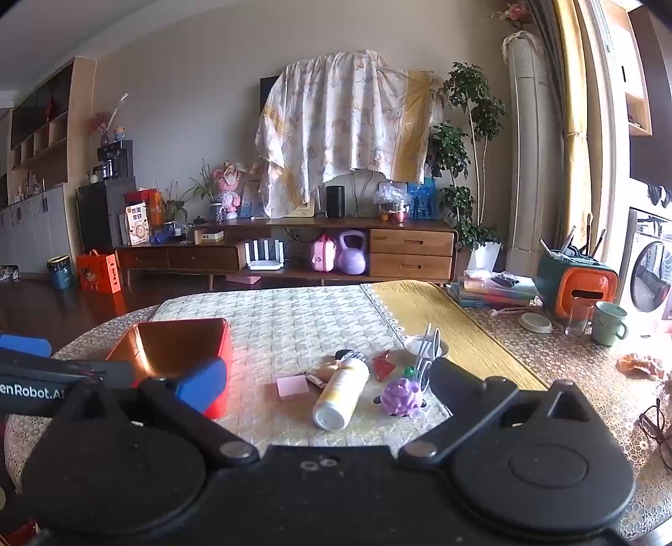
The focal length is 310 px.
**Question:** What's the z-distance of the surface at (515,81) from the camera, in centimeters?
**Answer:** 133.1 centimeters.

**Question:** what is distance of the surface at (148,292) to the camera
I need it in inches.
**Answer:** 80.5 inches.

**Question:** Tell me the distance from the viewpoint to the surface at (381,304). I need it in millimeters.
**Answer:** 700 millimeters.

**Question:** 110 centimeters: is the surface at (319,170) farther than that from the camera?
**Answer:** Yes.

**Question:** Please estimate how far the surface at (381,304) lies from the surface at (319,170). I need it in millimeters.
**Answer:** 1428 millimeters.

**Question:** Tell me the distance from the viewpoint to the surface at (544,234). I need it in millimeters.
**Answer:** 1493 millimeters.

